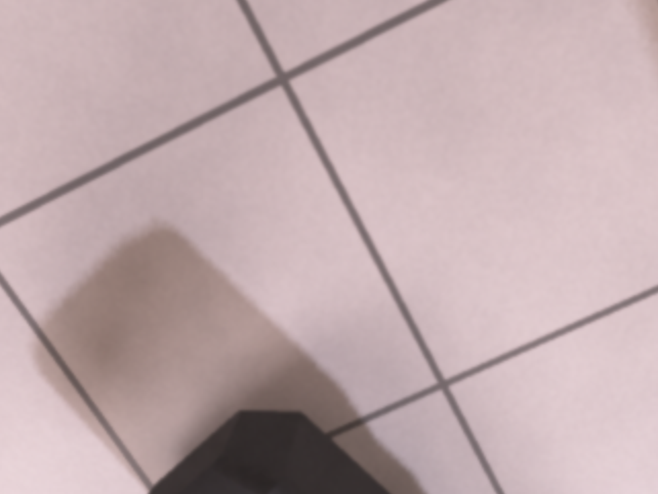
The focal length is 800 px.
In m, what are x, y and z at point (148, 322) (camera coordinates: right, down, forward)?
(-0.023, 0.010, 0.107)

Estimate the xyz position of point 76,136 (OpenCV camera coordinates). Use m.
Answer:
(-0.029, -0.012, 0.101)

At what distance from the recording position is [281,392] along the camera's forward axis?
107mm

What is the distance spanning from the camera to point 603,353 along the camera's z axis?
0.332 ft

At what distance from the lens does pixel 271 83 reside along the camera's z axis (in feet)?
0.319

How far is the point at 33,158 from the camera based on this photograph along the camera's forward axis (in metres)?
0.103

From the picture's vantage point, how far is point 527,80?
9.4 cm

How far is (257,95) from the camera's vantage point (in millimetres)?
98

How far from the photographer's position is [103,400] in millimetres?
110

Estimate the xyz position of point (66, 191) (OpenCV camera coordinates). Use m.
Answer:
(-0.031, -0.006, 0.103)

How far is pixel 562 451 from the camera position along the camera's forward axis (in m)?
0.105

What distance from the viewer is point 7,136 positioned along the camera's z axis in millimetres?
102
